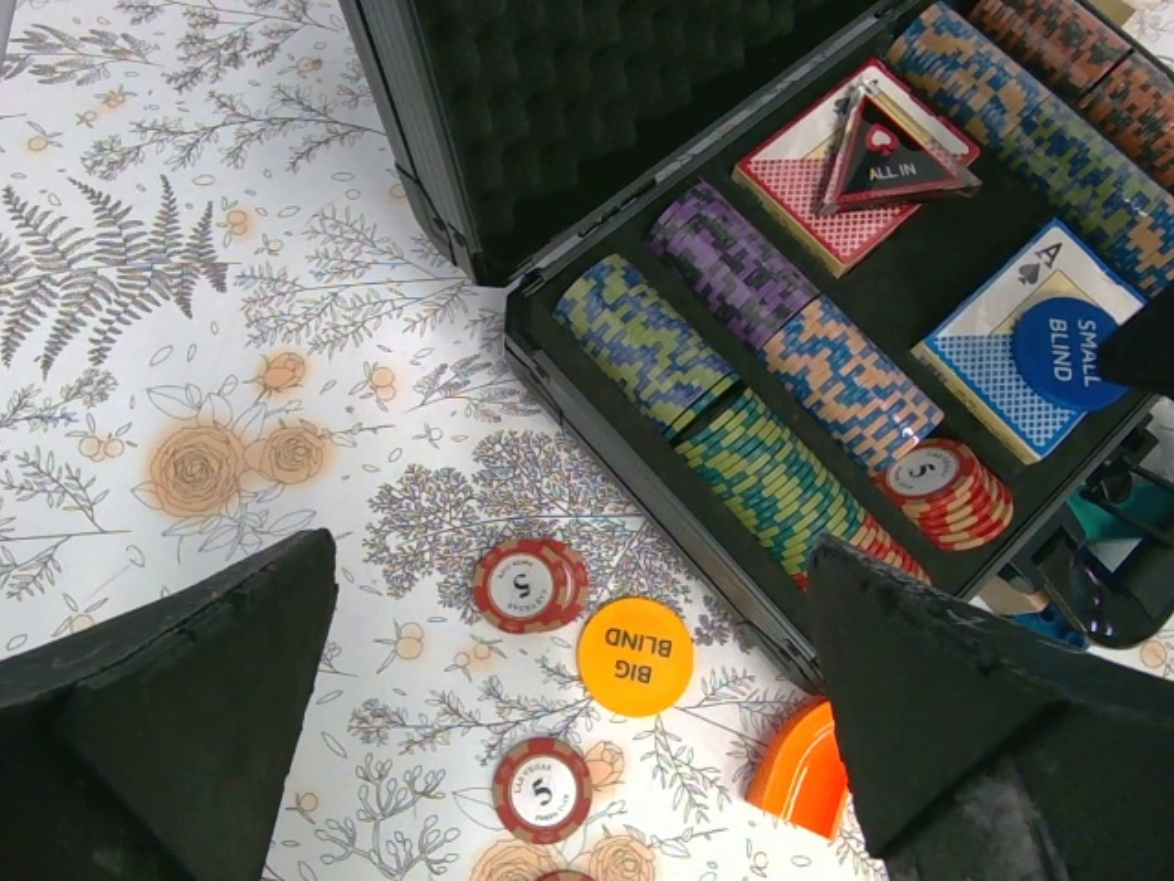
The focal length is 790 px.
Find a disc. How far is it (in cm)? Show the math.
Position in the image: (542, 784)
Endpoints: (492, 791), (591, 791)
Size in the image = 591 − 492 = 99 px
Actual size ≈ 4.0 cm
Depth = focal length × actual size ÷ size in the image = 790 × 4.0 ÷ 99 = 31.9 cm
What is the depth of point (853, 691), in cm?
12.0
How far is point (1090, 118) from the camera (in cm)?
36.2
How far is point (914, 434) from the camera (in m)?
0.29
